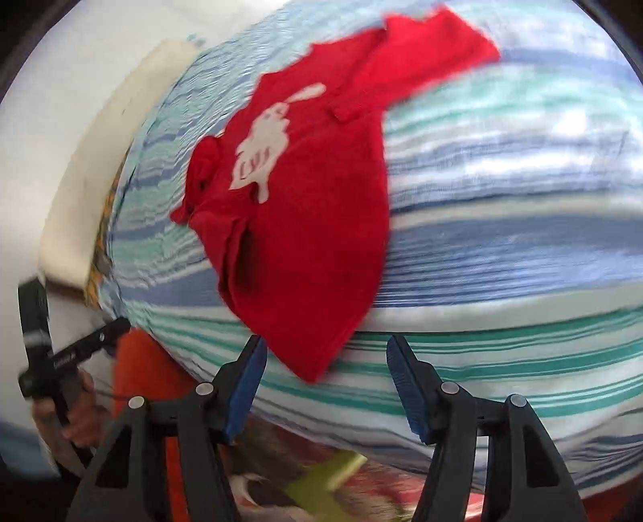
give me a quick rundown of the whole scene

A red long-sleeved garment with a white motif lies loosely on a bed with a blue, green and white striped cover. Two dark gripper fingers with blue pads reach in from the bottom, and at the left a hand is by another black device. There's some orange and patterned fabric below the edge of the bed.

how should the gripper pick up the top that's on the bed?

Pinch a raised fold or edge of the fabric and lift slowly, taking care not to grab the bed cover too.

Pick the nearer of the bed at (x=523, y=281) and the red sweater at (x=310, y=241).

When the bed at (x=523, y=281) and the red sweater at (x=310, y=241) are compared by distance to the camera, the closer is the bed.

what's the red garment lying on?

a striped bed cover

